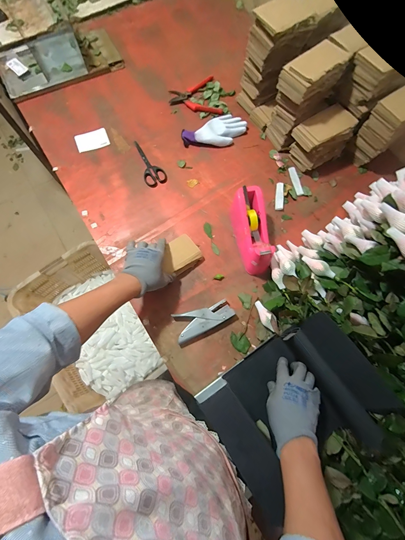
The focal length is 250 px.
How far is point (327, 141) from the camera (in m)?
0.685
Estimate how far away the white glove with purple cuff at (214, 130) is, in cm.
78.9
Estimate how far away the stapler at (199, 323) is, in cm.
62.9
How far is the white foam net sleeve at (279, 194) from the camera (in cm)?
74.7
